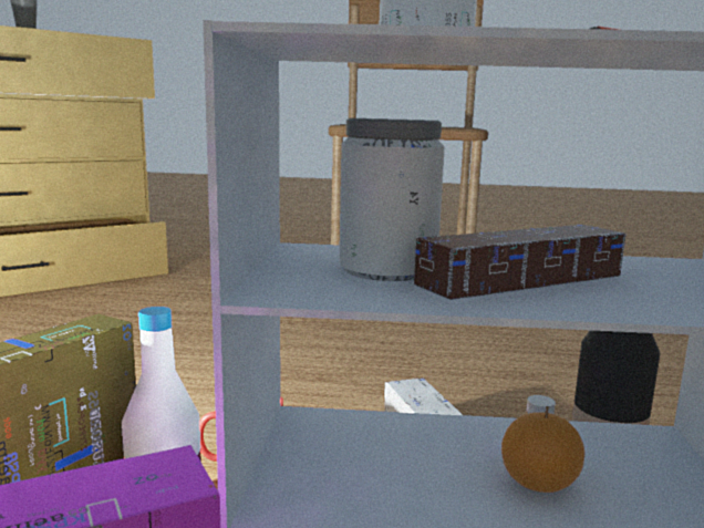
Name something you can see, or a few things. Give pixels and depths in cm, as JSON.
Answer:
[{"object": "jar", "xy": [389, 195], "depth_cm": 49.4}, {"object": "box", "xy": [516, 259], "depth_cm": 48.8}]

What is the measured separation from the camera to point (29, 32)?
5.391 ft

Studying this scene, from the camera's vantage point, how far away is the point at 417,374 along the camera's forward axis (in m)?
1.267

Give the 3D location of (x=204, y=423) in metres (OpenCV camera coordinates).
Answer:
(-0.200, 0.216, 0.874)

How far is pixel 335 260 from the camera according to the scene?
1.912ft

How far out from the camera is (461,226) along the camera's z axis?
2184 mm

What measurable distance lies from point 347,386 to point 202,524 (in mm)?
867

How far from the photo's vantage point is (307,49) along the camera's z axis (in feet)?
1.629

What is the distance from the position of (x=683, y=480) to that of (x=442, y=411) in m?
0.411

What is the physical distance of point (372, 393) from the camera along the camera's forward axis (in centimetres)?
117.5

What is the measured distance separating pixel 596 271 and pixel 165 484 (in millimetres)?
373

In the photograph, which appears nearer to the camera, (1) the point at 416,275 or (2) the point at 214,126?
(2) the point at 214,126

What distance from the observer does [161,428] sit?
62.4 cm

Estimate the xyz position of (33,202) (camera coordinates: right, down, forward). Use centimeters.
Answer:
(-88.7, -17.2, 182.5)

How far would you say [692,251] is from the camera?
256.7 centimetres

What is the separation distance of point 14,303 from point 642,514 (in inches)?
62.56
